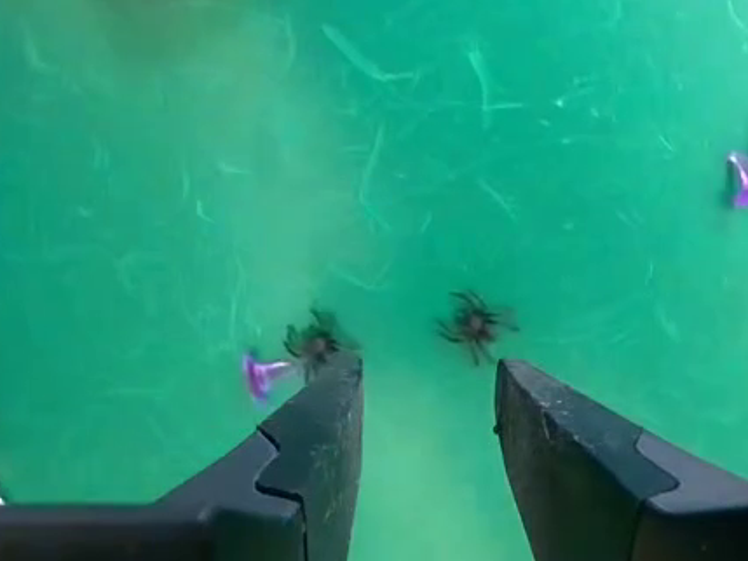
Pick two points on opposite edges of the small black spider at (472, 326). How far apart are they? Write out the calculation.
True size ≈ 2.2 cm
Edge pixels: (458, 346), (488, 305)
Size in pixels = √((488 − 458)² + (346 − 305)²) = 51 px
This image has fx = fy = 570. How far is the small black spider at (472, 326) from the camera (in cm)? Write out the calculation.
Depth = focal length × true size ÷ size in pixels = 570 × 2.2 ÷ 51 = 24.6 cm
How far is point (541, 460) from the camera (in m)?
0.084
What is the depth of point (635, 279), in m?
0.242
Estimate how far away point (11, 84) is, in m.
0.256
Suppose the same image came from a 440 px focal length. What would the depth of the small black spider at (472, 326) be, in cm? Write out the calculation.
Depth = focal length × true size ÷ size in pixels = 440 × 2.2 ÷ 51 = 19.0 cm
